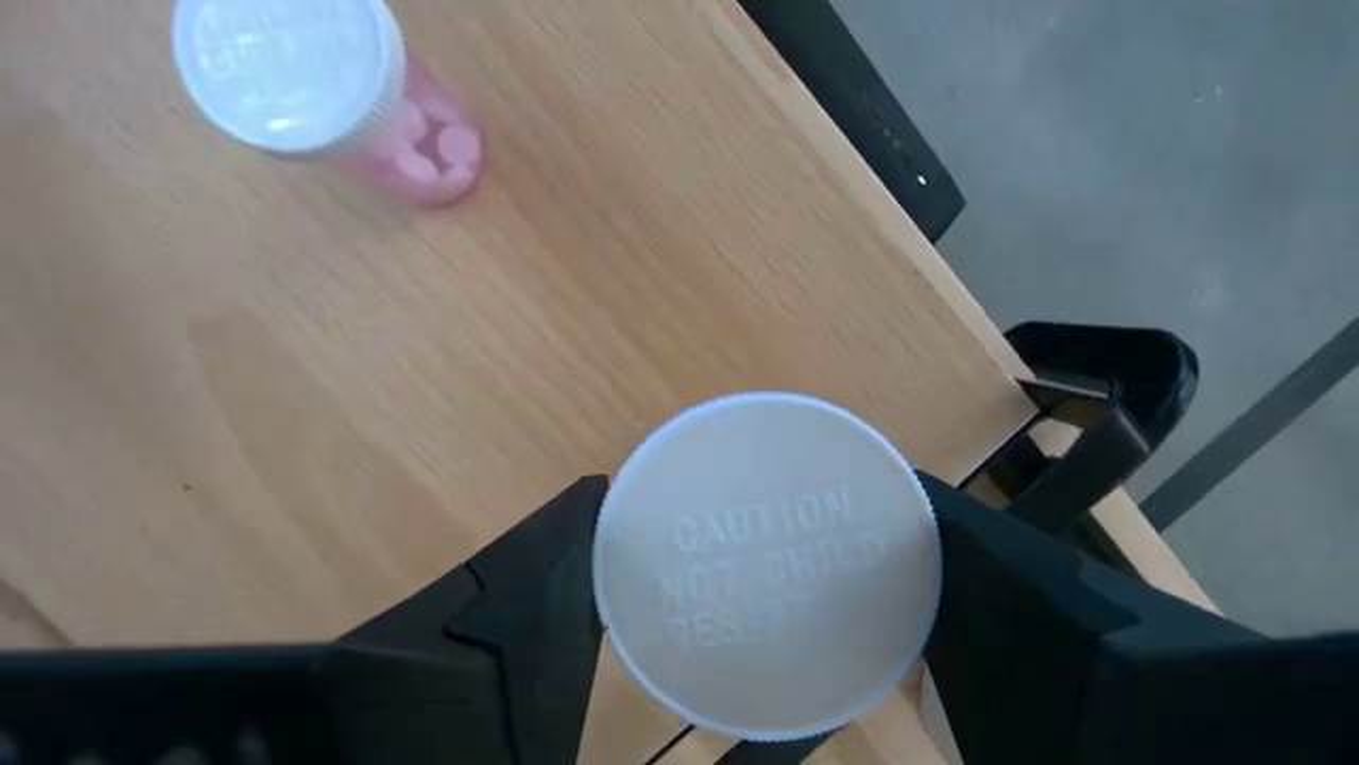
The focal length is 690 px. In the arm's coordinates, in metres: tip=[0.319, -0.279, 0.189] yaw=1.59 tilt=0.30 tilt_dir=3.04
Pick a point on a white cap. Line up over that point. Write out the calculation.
White cap: pixel (767, 557)
Spot straight below the gripper: (761, 500)
Gap right in the image ≈ -0.001 m
Gap up in the image ≈ -0.002 m
Image right, in the arm's axes = (cos(yaw), sin(yaw)) = (cos(1.59), sin(1.59)) = (-0.019, 1.000)
Image up, in the arm's axes = (-sin(yaw), cos(yaw)) = (-1.000, -0.019)
Move = gap right × image right + gap up × image up = -0.001 × (-0.019, 1.000) + (-0.002) × (-1.000, -0.019) = (0.002, -0.001) m
Target = tip + move = (0.319, -0.279) + (0.002, -0.001) = (0.321, -0.280) m
Length of the move = √(0.002² + (-0.001)²) = 0.002 m
Lined up before moving (within 0.02 m)? 0.002 < 0.02, so yes
